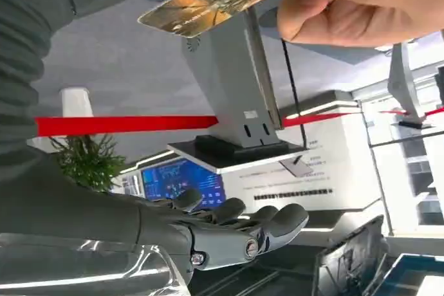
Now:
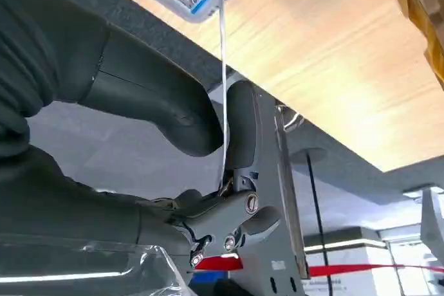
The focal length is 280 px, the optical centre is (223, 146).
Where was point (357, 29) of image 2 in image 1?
out of view
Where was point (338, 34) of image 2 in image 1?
out of view
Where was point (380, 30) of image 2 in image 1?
out of view
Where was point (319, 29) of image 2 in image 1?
out of view
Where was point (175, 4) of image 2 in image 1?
out of view
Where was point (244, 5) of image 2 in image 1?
out of view
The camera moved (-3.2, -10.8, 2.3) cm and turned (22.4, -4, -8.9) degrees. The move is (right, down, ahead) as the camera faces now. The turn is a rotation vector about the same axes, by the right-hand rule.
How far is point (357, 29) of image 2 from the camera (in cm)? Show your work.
In image 1: out of view, so can't triangulate
Estimated depth ≈ 22.7 cm
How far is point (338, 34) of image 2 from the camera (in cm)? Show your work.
In image 1: out of view, so can't triangulate
Estimated depth ≈ 23.2 cm
